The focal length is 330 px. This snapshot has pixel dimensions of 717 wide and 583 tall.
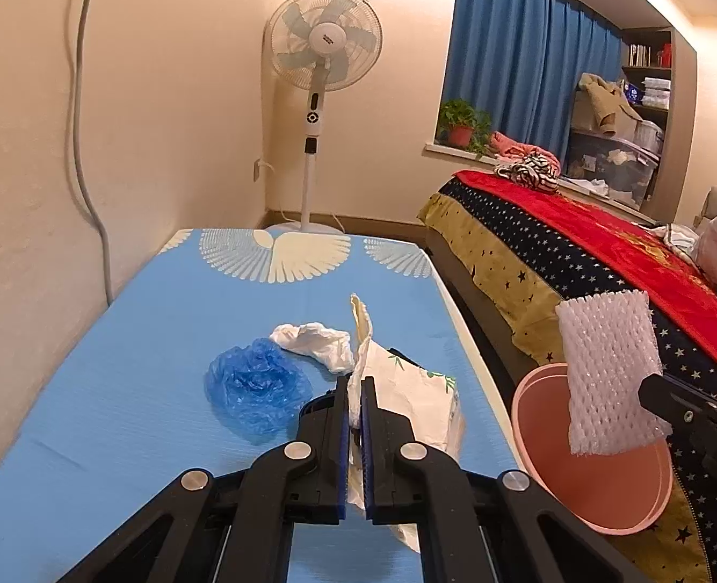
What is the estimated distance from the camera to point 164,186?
490mm

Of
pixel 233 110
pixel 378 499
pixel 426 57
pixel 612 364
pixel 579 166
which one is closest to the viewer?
pixel 378 499

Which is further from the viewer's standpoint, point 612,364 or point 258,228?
point 258,228

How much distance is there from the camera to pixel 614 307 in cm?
14.6

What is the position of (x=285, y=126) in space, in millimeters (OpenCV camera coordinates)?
(-337, -773, 1382)

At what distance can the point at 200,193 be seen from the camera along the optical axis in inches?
26.58

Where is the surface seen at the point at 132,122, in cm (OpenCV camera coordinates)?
(-31.2, -23.8, 33.6)

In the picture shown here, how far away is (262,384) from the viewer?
0.899 feet

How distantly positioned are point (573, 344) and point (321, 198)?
1.524m

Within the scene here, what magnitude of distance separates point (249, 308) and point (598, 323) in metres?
0.366

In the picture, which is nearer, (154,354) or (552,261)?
(154,354)

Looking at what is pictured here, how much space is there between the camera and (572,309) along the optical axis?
16.1 cm

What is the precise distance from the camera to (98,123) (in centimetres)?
26.1

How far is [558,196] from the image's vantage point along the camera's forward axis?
0.966 meters

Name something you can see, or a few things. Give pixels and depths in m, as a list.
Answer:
- blue bag (254, 388): 0.270 m
- mat (142, 410): 0.232 m
- paper bag (410, 404): 0.128 m

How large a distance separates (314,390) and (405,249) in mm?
350

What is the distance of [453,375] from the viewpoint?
0.328 m

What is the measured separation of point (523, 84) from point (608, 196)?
0.994m
